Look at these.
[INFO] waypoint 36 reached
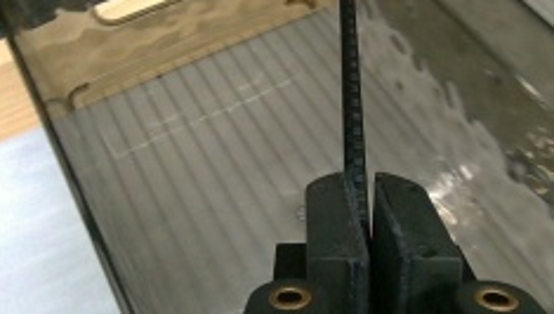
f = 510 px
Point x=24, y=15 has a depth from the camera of 24.5 centimeters.
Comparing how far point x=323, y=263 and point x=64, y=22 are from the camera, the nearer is point x=323, y=263.
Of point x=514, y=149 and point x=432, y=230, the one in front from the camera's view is point x=432, y=230.
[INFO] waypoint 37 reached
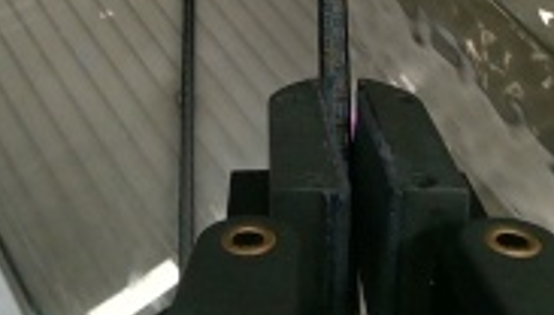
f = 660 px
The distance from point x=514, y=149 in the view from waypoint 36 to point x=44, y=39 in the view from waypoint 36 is 22.2 centimeters.
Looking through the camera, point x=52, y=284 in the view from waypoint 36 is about 23.0 centimeters away.
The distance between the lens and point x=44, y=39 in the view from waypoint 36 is 25.8 centimeters.
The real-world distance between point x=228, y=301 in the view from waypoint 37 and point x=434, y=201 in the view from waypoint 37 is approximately 2.8 centimeters.
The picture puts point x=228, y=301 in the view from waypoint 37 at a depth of 6.4 centimeters.
